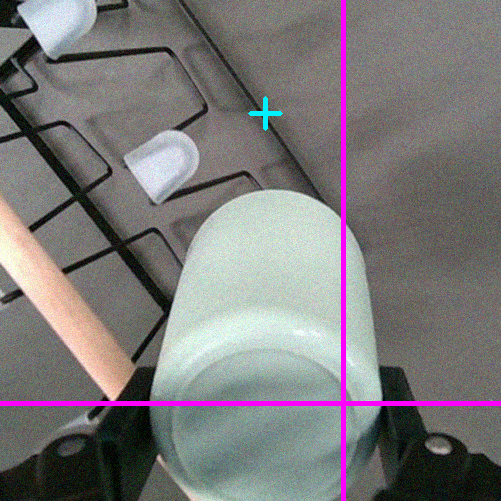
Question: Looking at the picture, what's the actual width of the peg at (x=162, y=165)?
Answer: Approx. 25 mm.

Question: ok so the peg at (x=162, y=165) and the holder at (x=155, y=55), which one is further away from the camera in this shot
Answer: The holder.

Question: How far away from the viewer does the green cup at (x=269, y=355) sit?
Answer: Approx. 124 mm.

